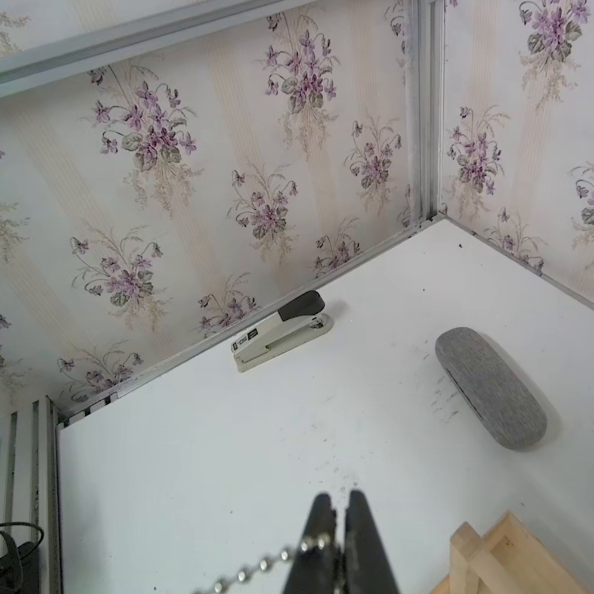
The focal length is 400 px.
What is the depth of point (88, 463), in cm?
51.6
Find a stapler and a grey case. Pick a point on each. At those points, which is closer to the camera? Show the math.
Stapler: pixel (298, 322), depth ≈ 58.9 cm
Grey case: pixel (513, 417), depth ≈ 43.5 cm
Depths: 43.5 < 58.9
Closer: grey case
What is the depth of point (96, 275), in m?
0.57
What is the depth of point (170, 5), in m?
0.47
